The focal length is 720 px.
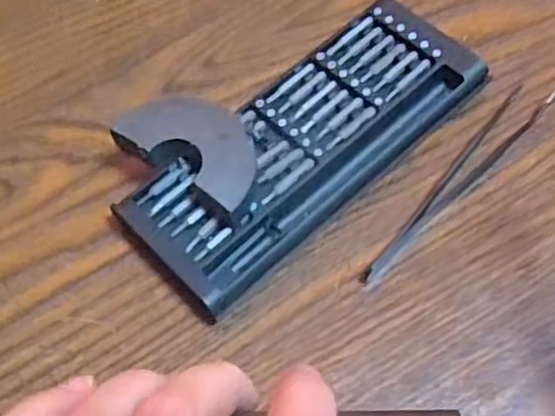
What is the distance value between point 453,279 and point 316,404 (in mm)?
133

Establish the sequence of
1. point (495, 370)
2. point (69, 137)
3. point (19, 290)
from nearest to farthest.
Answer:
point (495, 370), point (19, 290), point (69, 137)

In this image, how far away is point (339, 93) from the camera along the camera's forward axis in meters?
0.303

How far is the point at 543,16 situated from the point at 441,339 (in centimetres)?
16.6

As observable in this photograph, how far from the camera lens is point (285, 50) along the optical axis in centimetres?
33.4

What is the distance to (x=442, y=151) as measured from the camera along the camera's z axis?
0.302 metres

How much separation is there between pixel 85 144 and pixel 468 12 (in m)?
0.184

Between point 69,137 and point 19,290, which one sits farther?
point 69,137

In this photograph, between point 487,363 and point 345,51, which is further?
point 345,51

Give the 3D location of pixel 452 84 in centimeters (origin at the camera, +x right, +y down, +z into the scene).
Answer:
(7.3, -5.2, 30.3)

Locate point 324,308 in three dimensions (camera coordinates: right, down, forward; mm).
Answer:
(18, 39, 276)

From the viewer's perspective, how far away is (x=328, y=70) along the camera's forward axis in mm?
308

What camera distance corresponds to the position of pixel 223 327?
27.5 centimetres

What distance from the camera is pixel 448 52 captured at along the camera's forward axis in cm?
30.6

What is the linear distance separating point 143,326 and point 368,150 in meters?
0.113

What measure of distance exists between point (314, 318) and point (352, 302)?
0.016 metres

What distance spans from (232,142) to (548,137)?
13.3 cm

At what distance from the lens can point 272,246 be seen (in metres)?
0.279

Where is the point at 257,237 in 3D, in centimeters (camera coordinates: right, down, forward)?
(-0.8, 1.1, 27.9)

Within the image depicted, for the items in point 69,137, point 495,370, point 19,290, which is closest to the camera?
point 495,370

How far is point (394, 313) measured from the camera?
273 millimetres

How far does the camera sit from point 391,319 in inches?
10.70

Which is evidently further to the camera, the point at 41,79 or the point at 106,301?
the point at 41,79
